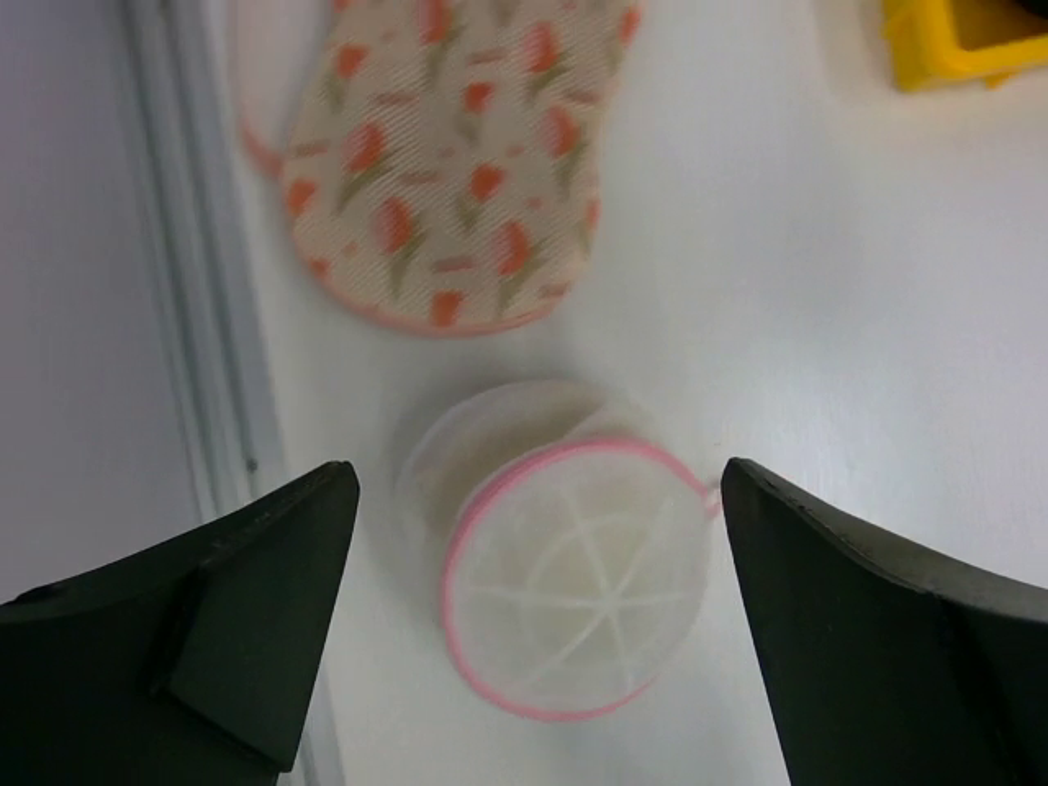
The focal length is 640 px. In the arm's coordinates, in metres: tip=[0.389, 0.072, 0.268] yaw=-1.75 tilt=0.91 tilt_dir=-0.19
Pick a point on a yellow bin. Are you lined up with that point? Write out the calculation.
Yellow bin: pixel (947, 41)
Where the gripper would land if it went straight down: (536, 441)
Gap right in the picture ≈ 0.223 m
Gap up in the picture ≈ 0.216 m
Picture right, in the arm's axes = (cos(yaw), sin(yaw)) = (cos(-1.75), sin(-1.75)) = (-0.178, -0.984)
Picture up, in the arm's axes = (-sin(yaw), cos(yaw)) = (0.984, -0.178)
Move = gap right × picture right + gap up × picture up = 0.223 × (-0.178, -0.984) + 0.216 × (0.984, -0.178) = (0.173, -0.258) m
Target = tip + move = (0.389, 0.072) + (0.173, -0.258) = (0.562, -0.186) m
Distance to move = √(0.173² + (-0.258)²) = 0.311 m
Lined up (within 0.02 m)? 0.311 ≥ 0.02, so no
